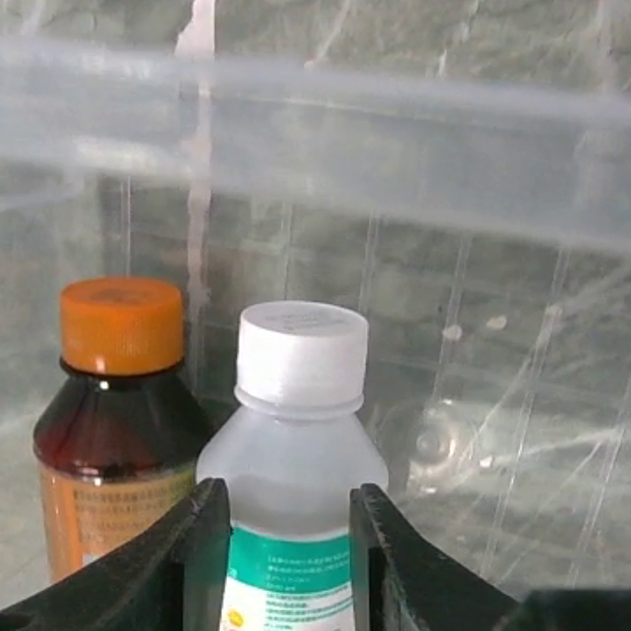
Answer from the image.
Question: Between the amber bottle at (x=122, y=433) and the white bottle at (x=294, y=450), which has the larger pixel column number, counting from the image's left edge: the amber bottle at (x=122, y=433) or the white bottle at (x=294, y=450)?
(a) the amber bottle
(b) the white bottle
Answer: (b) the white bottle

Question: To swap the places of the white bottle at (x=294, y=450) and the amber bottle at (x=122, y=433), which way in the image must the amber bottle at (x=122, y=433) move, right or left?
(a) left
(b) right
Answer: (b) right

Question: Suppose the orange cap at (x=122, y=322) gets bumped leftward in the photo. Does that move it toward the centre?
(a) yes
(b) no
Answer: (b) no

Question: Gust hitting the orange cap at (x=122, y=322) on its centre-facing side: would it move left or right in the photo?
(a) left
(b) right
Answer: (a) left

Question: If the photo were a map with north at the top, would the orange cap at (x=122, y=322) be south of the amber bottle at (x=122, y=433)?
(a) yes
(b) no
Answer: (b) no

